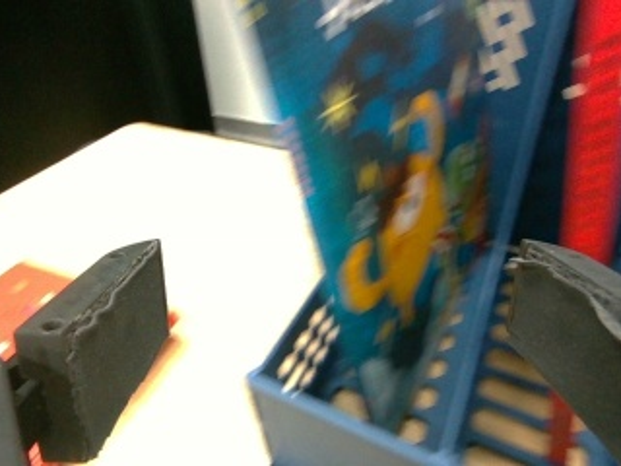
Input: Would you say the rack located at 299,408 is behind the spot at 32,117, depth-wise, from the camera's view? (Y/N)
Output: N
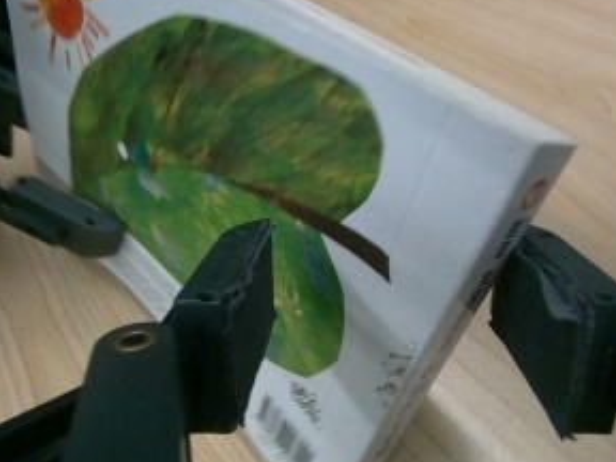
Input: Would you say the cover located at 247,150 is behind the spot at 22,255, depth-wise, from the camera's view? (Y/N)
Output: N
